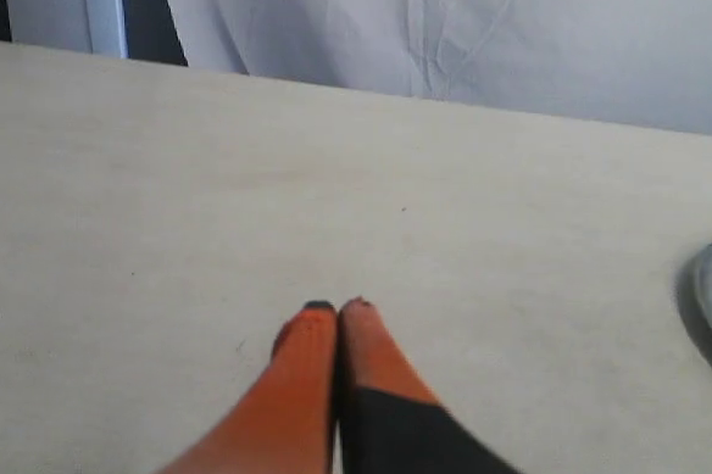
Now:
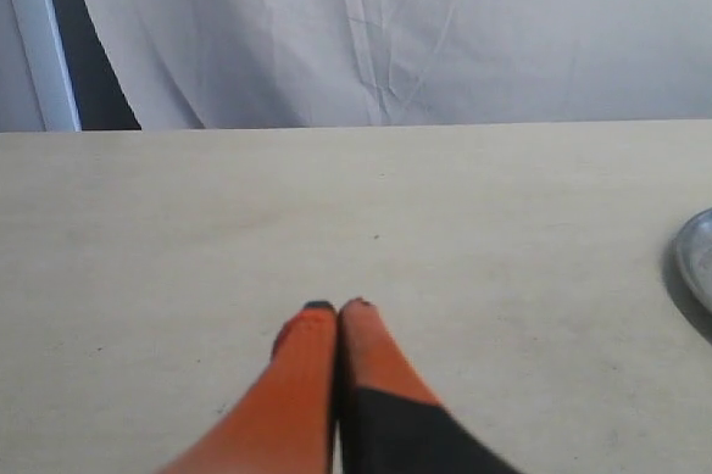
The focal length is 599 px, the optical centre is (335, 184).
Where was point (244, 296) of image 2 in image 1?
[271, 247]
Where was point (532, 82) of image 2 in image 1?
[579, 77]
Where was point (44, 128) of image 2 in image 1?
[91, 51]
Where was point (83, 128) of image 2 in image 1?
[129, 56]
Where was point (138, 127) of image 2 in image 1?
[184, 63]
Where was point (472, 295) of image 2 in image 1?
[487, 281]
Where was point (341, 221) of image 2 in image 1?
[372, 189]
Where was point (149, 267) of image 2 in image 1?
[185, 205]
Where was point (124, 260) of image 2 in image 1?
[163, 194]
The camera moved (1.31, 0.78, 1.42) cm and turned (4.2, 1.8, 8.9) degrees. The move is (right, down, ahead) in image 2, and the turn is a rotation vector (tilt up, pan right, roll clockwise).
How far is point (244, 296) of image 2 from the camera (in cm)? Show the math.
In image 1: (271, 247)
Lens distortion: small
Without the rotation = (271, 247) rotated by (-4.2, -1.8, -8.9) degrees = (265, 303)
Disparity in x = 265 - 244 = 21 px
Pixels from centre = 265 - 335 = -70 px
Depth = (focal length * move right - pixels from centre * move ahead) / disparity = (599 * 1.31 - (-70) * 1.42) / 21 = (784.69 - (-99.4)) / 21 = 884.09 / 21 = 42.1 cm
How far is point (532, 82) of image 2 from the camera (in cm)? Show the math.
In image 1: (579, 77)
Lens distortion: small
Without the rotation = (579, 77) rotated by (-4.2, -1.8, -8.9) degrees = (539, 89)
Disparity in x = 539 - 532 = 7 px, too small to triangulate
Depth by eye ~ 81.4 cm
